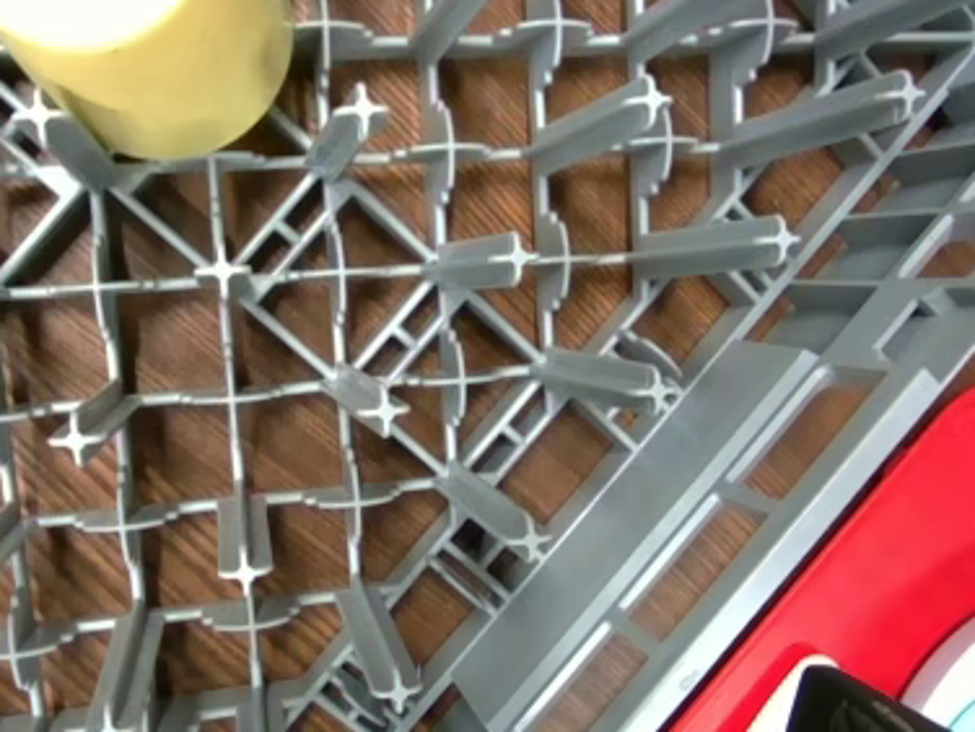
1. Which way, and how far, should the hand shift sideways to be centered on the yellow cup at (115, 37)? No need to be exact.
Just about 5 cm to the left.
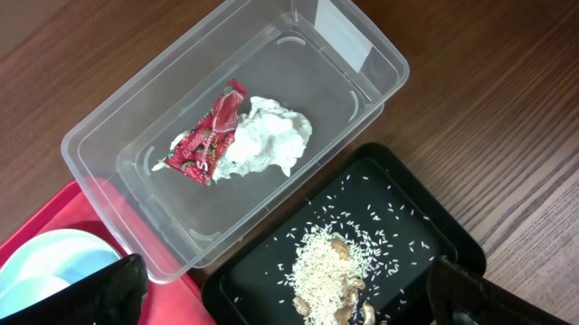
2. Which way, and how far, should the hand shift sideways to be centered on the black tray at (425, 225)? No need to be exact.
Just about 17 cm to the right.
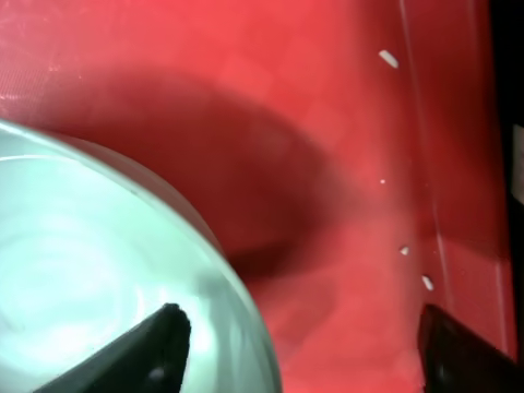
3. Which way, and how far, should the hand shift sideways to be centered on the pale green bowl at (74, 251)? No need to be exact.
Just about 6 cm to the left.
